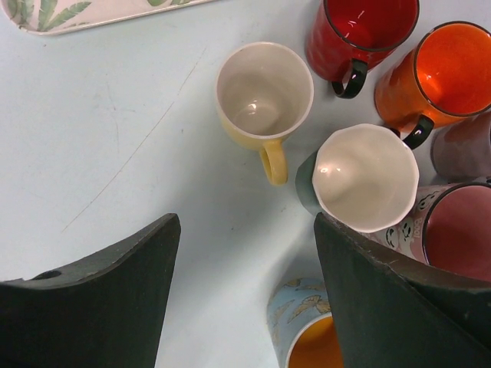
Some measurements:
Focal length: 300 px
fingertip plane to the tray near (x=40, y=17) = 27.5 cm
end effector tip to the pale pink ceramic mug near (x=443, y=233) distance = 26.0 cm
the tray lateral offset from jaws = left by 23.2 cm
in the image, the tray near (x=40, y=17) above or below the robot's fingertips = above
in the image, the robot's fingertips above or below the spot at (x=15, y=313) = above
